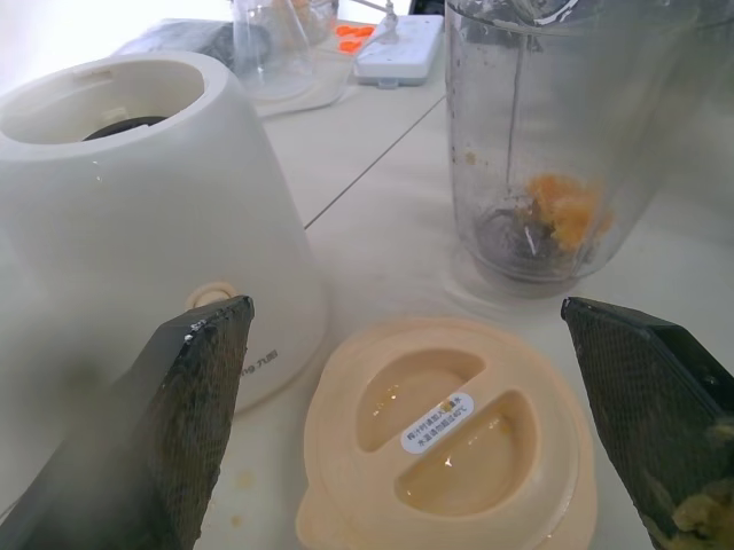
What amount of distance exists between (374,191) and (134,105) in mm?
203

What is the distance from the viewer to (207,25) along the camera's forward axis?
60.5 centimetres

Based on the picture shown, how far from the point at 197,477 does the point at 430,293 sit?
0.237 meters

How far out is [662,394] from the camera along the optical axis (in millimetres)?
68

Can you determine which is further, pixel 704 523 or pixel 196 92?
pixel 196 92

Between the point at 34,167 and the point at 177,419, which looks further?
the point at 34,167

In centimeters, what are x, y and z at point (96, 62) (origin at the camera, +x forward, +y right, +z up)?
(21.4, -12.8, 10.3)

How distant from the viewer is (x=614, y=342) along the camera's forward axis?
81 mm

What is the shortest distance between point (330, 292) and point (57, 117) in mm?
172

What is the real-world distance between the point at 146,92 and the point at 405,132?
281mm

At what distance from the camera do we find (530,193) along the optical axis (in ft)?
0.744

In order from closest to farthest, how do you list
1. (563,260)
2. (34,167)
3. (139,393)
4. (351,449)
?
(139,393) < (34,167) < (351,449) < (563,260)

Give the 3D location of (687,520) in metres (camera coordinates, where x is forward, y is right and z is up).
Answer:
(0.063, 0.046, -0.035)

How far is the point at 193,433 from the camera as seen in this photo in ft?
0.218

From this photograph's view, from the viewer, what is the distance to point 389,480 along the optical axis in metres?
0.186

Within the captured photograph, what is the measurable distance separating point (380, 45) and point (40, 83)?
45.0cm

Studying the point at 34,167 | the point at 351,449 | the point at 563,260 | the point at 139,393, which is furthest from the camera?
the point at 563,260

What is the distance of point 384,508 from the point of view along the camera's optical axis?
17.9 centimetres

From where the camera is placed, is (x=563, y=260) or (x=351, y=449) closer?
(x=351, y=449)

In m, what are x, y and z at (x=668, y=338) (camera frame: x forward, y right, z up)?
(0.070, 0.047, -0.010)

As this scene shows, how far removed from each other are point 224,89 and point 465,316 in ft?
0.599

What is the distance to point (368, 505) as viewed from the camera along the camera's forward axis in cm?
18.1

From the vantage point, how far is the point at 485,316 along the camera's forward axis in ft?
0.909
